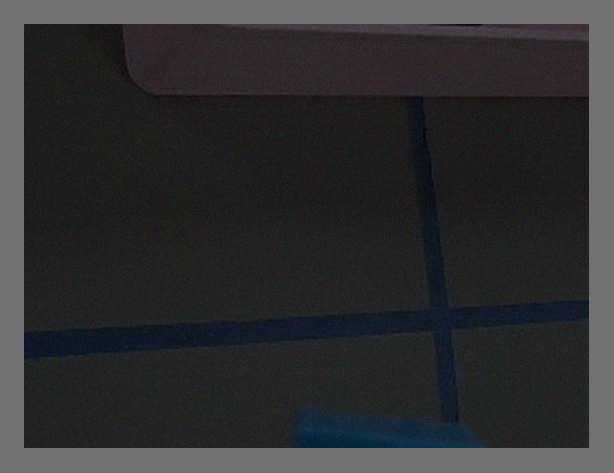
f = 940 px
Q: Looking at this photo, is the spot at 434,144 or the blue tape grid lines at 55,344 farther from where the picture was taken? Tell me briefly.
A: The spot at 434,144 lies farther out.
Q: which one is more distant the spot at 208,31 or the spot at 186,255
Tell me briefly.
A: My answer is the spot at 186,255.
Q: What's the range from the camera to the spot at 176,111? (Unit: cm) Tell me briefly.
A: Roughly 39cm from the viewpoint.
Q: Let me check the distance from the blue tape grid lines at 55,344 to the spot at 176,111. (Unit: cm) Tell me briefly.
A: Close to 11cm.
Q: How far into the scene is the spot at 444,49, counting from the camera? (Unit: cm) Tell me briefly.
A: Somewhere near 35cm.
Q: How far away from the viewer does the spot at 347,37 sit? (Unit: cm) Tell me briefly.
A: Roughly 32cm from the viewpoint.
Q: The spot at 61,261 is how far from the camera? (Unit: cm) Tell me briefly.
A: Roughly 36cm from the viewpoint.
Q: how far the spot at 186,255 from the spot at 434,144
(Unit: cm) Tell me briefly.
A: It comes to 14cm.
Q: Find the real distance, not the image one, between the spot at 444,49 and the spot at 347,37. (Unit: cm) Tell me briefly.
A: I'd say 5cm.
